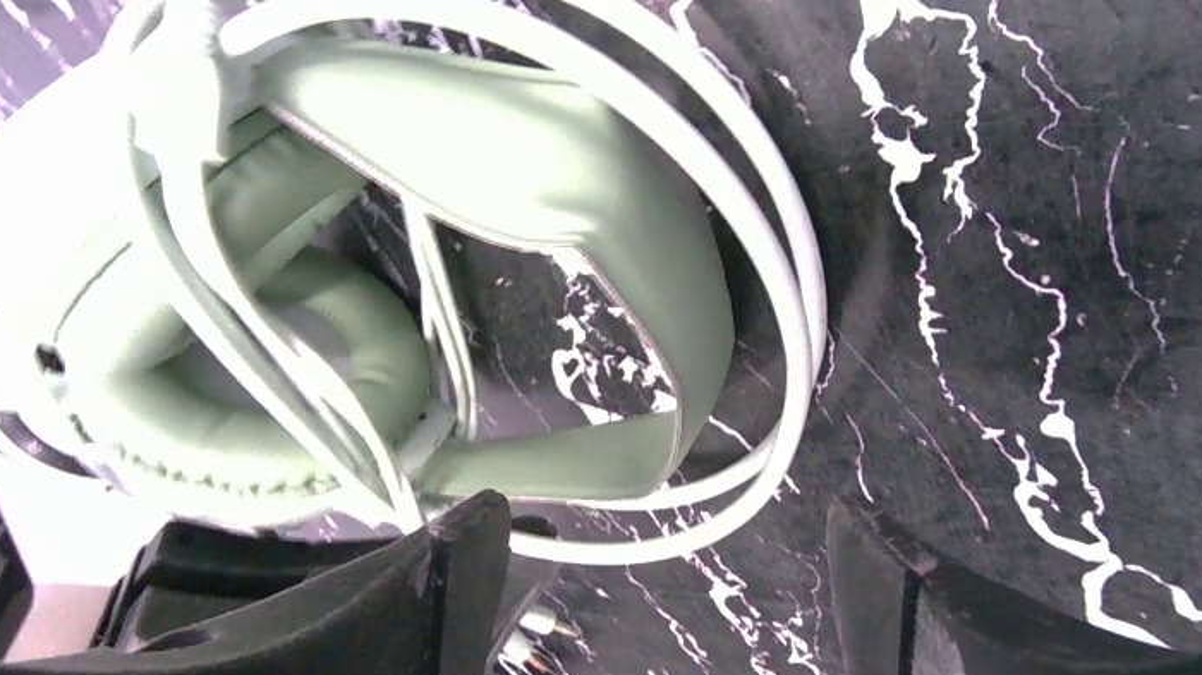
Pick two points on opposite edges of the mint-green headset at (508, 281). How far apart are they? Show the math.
True span ≈ 19.0 cm
Edges: (14, 281), (821, 281)
Apparent span = 821 - 14 = 807 px
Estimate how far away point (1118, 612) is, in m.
0.190
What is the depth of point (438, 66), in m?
0.145
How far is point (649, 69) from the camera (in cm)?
16.3
